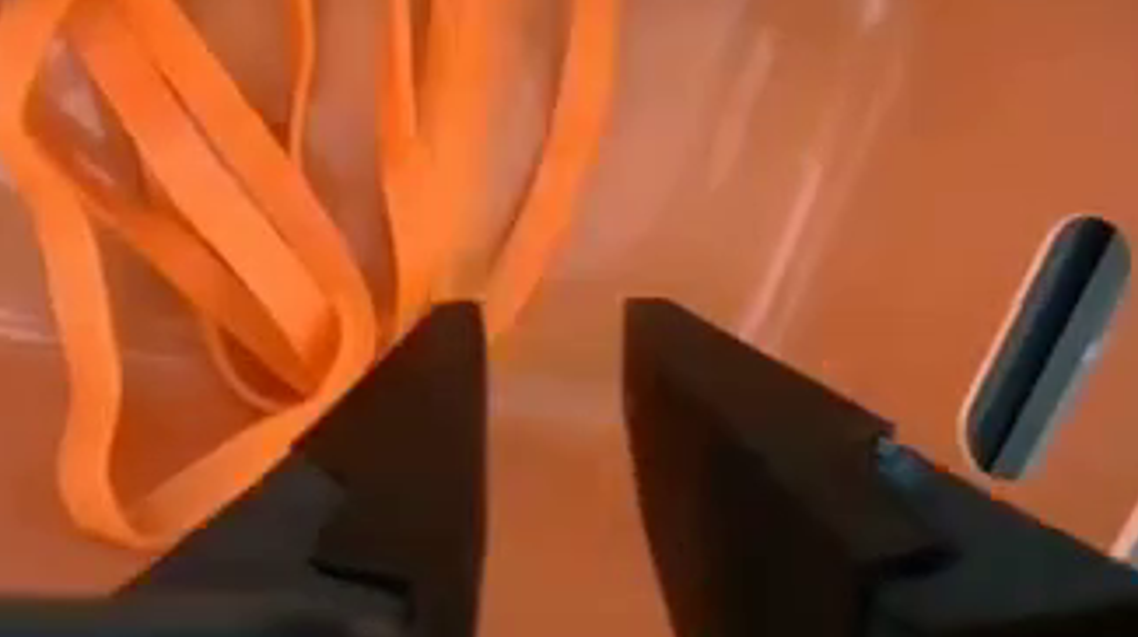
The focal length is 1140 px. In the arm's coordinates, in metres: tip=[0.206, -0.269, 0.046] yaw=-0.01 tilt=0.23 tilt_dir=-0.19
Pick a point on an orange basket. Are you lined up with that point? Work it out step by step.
Orange basket: at (358, 47)
Where the gripper would land: (449, 192)
Gap right in the picture ≈ -0.010 m
Gap up in the picture ≈ 0.018 m
Picture right, in the arm's axes = (cos(yaw), sin(yaw)) = (cos(-0.01), sin(-0.01)) = (1.000, -0.010)
Picture up, in the arm's axes = (-sin(yaw), cos(yaw)) = (0.010, 1.000)
Move = gap right × picture right + gap up × picture up = -0.010 × (1.000, -0.010) + 0.018 × (0.010, 1.000) = (-0.010, 0.018) m
Goal = tip + move = (0.206, -0.269) + (-0.010, 0.018) = (0.196, -0.251) m
Distance to move = √((-0.010)² + 0.018²) = 0.021 m
Lined up (within 0.02 m)? 0.021 ≥ 0.02, so no
